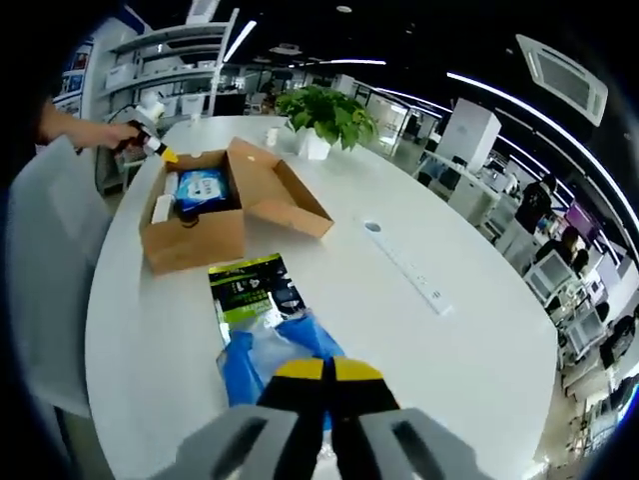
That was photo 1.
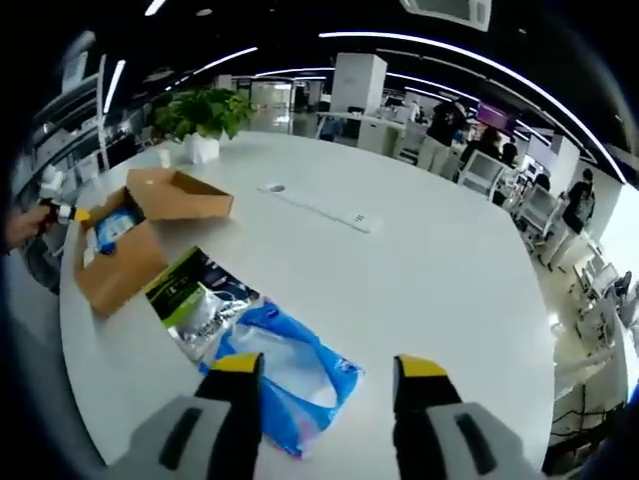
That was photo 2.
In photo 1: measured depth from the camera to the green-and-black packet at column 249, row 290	27.2 centimeters
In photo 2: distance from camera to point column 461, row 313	25.6 centimeters
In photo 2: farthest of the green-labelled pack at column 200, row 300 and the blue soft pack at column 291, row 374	the green-labelled pack
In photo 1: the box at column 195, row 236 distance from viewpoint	24.1 centimeters
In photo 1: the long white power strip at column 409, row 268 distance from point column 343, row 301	18.3 centimeters
